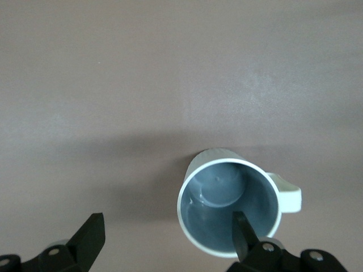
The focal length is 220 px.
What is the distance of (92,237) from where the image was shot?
0.13m

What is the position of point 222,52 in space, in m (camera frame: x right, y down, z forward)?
(0.046, -0.098, 0.255)

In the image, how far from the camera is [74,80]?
0.887 ft

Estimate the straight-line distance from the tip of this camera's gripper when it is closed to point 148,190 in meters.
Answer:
0.11

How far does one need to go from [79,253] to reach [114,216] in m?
0.17

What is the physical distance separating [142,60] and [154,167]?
13.1cm

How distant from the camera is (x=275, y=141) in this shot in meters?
0.26

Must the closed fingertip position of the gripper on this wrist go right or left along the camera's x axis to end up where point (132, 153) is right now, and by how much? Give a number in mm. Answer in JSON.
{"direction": "left", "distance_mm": 51}

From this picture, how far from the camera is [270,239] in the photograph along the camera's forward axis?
0.375 ft

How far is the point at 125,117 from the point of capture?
269mm

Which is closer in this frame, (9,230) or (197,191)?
(197,191)

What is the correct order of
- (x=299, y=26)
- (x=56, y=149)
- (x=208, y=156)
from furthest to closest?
(x=56, y=149) > (x=299, y=26) > (x=208, y=156)

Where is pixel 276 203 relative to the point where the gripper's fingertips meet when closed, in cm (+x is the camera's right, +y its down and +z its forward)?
(8.6, -0.6, 1.2)

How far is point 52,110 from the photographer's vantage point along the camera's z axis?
275 millimetres

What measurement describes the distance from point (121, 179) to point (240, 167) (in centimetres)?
14.7

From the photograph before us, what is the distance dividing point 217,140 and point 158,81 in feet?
0.33

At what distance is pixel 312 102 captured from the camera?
252mm

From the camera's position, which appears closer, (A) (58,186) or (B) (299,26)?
(B) (299,26)

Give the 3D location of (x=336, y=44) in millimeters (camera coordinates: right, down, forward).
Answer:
(174, -104, 246)

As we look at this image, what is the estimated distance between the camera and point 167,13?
0.26 metres

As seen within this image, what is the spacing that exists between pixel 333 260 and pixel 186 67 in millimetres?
222

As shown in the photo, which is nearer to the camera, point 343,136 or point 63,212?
point 343,136

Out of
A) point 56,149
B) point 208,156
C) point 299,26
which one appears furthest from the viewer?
point 56,149

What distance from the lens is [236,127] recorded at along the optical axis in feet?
0.85

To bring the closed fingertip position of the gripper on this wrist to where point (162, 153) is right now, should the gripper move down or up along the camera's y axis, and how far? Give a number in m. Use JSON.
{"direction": "up", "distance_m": 0.039}

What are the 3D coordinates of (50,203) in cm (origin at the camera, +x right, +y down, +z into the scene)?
(-17.3, 8.7, 28.4)

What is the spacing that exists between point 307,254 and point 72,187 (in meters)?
0.27
